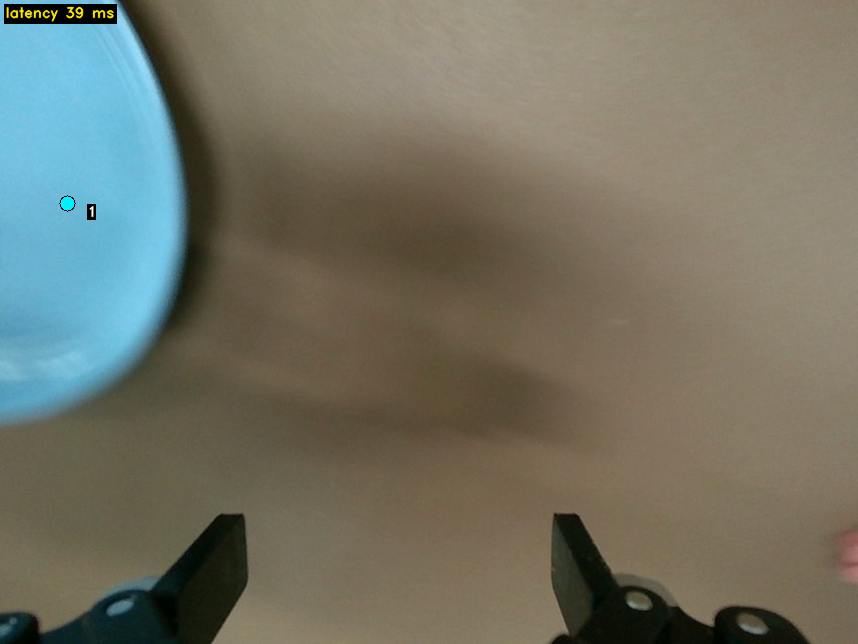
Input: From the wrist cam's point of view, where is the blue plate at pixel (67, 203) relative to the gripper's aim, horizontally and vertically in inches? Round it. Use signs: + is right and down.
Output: [-5, -4]
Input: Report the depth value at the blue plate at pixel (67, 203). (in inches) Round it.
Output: 7
